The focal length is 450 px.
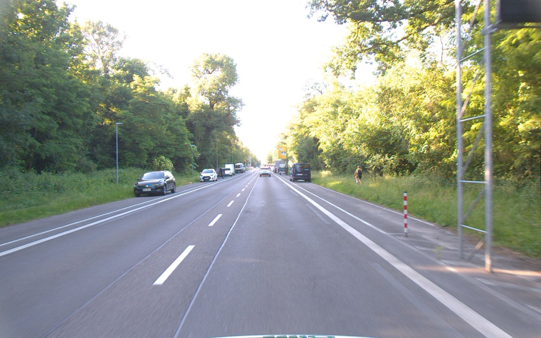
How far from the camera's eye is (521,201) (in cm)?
1674

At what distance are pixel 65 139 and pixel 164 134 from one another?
20.1 meters

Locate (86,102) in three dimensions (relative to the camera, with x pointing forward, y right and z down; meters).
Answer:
(36.81, -15.26, -4.88)

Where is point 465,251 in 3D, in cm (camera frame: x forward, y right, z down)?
(792, 331, 142)

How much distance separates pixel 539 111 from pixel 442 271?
36.7 ft

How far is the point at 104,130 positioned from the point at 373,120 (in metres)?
32.6

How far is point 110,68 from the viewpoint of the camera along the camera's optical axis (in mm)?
61946

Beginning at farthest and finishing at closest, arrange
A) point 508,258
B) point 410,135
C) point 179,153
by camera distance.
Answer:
1. point 179,153
2. point 410,135
3. point 508,258

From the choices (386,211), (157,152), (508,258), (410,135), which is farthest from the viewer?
(157,152)

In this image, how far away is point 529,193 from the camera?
53.2ft

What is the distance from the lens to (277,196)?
77.7 ft

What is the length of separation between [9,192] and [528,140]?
2654cm

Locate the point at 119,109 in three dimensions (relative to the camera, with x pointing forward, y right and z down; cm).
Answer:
(5397, -1841, -645)

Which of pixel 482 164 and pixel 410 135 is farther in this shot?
pixel 410 135

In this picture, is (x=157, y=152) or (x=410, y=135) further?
(x=157, y=152)

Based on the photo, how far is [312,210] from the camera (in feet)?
52.7

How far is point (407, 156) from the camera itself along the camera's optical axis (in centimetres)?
3530

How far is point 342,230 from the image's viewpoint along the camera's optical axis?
36.5 ft

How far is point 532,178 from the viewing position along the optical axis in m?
20.2

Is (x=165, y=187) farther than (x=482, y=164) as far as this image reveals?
Yes

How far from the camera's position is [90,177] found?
1494 inches

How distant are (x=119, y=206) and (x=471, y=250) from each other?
16465 millimetres

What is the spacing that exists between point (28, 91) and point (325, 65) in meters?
19.4
